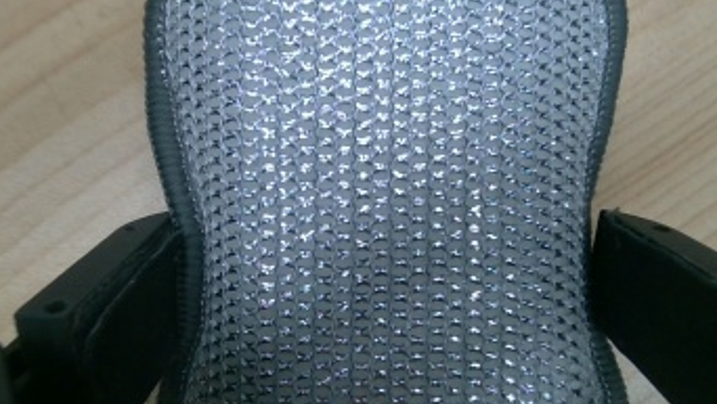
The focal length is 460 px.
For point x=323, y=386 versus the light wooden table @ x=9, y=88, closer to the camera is point x=323, y=386.
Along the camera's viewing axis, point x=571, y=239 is 8.2 centimeters out.
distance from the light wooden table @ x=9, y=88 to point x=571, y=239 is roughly 12.5 centimeters
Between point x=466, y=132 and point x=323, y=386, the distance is 4.9 centimeters.
